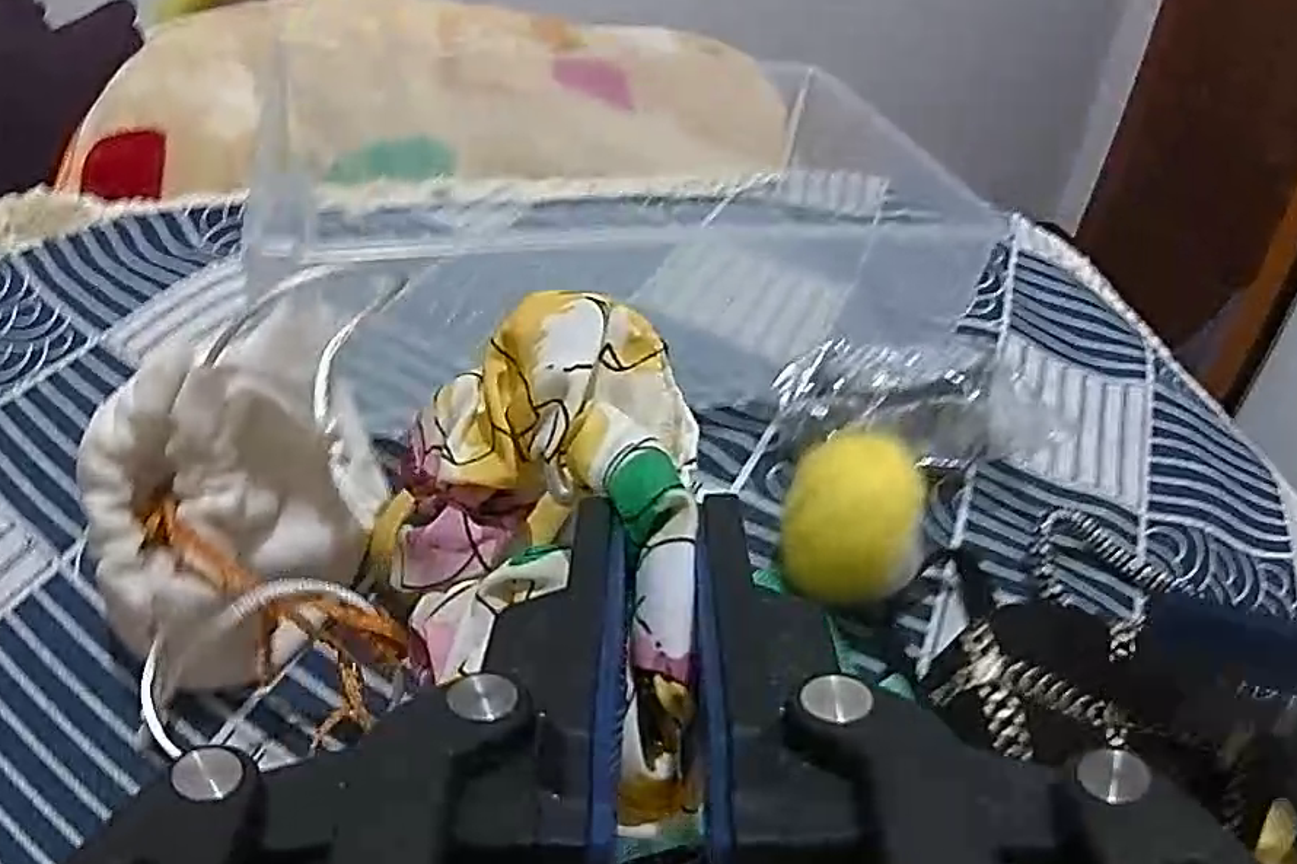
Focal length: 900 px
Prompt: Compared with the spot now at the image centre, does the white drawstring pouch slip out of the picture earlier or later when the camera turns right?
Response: Earlier.

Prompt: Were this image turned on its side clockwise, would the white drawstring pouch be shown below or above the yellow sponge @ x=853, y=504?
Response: Above.

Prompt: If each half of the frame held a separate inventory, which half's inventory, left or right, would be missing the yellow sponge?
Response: Left.

